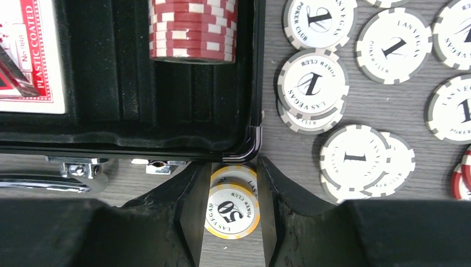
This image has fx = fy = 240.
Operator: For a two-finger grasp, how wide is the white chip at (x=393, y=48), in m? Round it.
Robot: 0.04 m
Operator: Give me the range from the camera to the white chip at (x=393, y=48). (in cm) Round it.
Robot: 13 cm
